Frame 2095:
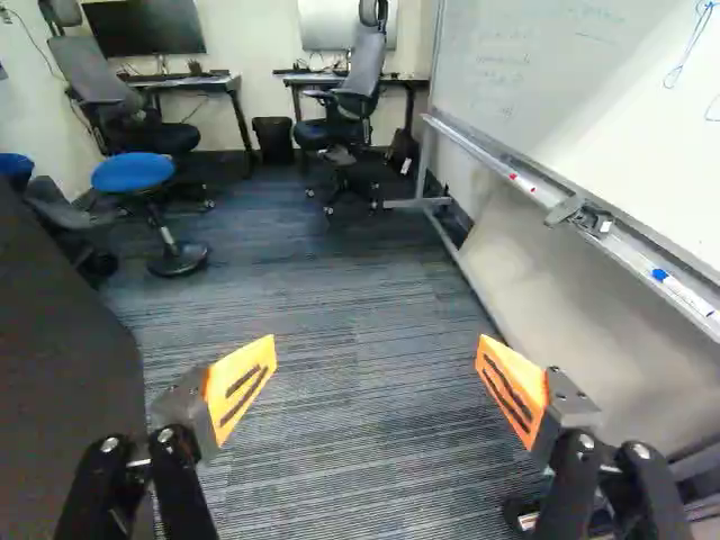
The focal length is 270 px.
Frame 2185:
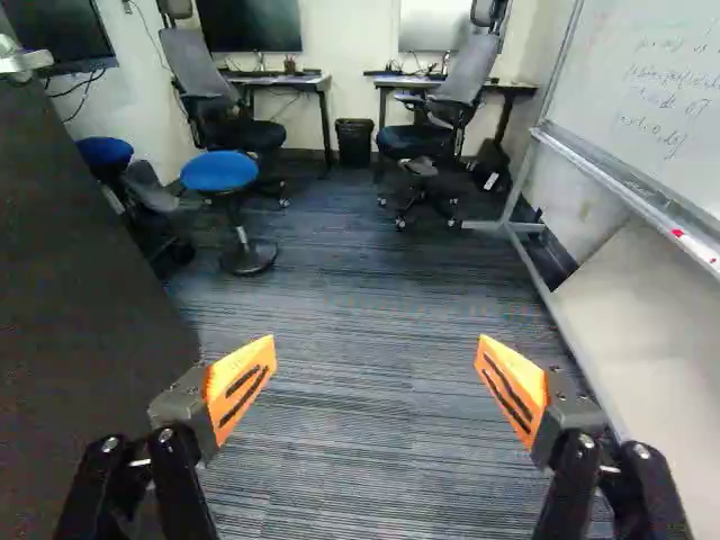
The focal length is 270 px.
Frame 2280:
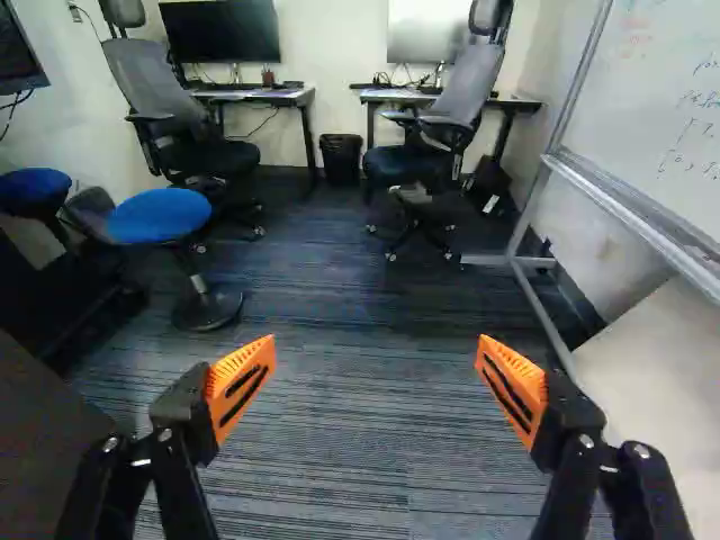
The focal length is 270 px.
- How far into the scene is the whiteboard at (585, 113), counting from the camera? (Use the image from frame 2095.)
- around 68.5 cm
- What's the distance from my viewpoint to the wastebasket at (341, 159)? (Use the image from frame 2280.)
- around 235.3 cm
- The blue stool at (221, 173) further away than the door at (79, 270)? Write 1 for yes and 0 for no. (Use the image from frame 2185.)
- 1
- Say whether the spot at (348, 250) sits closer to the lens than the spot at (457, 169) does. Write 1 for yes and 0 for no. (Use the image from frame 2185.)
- 1
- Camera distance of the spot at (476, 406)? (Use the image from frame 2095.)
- around 99.3 cm
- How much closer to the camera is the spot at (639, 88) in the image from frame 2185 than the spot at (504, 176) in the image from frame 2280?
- 125.7 cm
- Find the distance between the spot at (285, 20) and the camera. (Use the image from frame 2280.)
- around 192.5 cm
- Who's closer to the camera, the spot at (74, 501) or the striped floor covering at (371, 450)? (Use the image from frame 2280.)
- the spot at (74, 501)
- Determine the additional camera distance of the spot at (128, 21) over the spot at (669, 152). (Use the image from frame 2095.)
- around 143.0 cm
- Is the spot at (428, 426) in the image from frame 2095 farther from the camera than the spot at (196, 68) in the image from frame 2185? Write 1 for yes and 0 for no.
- 0
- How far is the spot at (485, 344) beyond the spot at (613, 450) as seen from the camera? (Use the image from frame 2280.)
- around 6.7 cm
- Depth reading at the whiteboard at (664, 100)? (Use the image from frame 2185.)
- around 71.9 cm
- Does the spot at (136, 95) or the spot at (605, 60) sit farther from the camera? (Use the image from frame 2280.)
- the spot at (136, 95)
